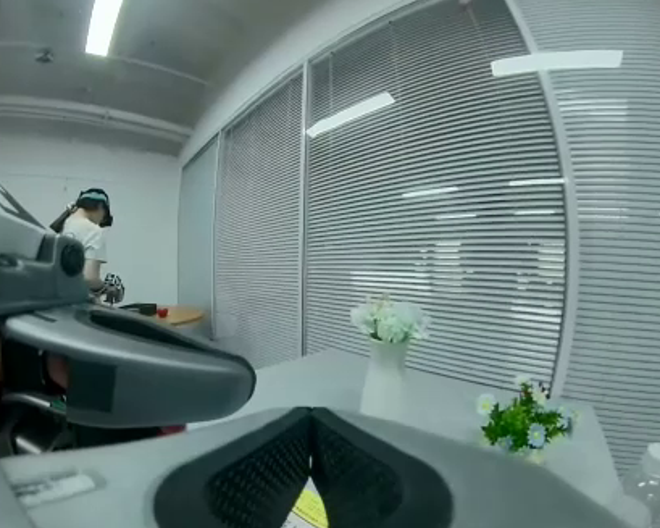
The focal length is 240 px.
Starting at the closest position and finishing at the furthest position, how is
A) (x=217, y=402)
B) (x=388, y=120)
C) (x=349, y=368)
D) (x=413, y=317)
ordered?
(x=217, y=402) → (x=413, y=317) → (x=349, y=368) → (x=388, y=120)

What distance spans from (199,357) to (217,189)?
2.256 metres

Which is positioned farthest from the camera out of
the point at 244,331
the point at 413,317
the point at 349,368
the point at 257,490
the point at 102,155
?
the point at 102,155

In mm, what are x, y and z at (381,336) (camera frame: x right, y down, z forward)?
(87, 119, 389)

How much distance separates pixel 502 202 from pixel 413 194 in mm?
322

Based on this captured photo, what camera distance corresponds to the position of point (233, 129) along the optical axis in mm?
1915

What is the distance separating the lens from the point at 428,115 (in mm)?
876

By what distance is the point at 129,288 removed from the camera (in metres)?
2.350

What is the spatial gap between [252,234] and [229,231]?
34.6 cm

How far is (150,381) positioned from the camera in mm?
68

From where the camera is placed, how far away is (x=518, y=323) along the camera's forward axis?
656 mm

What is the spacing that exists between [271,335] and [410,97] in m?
1.444

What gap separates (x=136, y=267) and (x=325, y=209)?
2.615 m

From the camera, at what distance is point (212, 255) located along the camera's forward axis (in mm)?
2011

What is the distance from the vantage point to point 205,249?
2146mm

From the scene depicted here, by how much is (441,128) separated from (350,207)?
1.627 ft

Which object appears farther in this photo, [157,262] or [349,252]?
[157,262]

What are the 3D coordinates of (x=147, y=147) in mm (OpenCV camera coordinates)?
(-2364, -1591, 2595)

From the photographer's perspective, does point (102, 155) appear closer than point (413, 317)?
No

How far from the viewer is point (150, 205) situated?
102.38 inches

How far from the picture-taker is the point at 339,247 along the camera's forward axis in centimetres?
113.3

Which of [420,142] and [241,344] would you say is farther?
[241,344]

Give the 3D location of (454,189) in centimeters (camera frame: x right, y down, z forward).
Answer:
(44.3, -26.9, 81.6)
